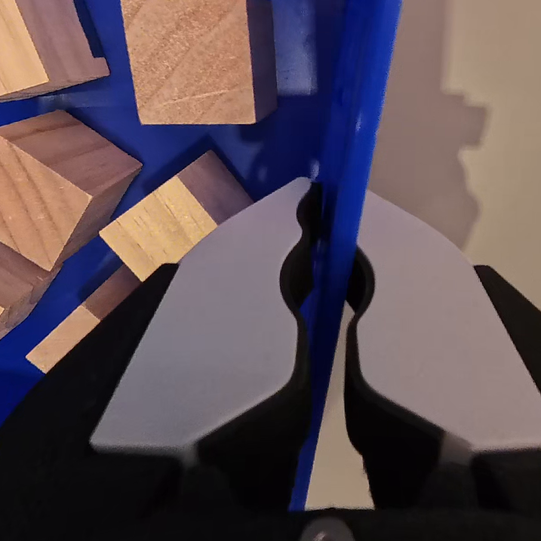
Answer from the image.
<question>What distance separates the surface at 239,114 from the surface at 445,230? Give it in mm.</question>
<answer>101mm</answer>
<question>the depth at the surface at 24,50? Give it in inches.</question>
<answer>6.1in</answer>
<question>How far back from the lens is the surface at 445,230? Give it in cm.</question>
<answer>19.6cm</answer>
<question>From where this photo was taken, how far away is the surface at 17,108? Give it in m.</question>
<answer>0.203m</answer>
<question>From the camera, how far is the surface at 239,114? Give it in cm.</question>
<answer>14.9cm</answer>
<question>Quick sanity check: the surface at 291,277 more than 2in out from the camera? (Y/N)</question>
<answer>Y</answer>
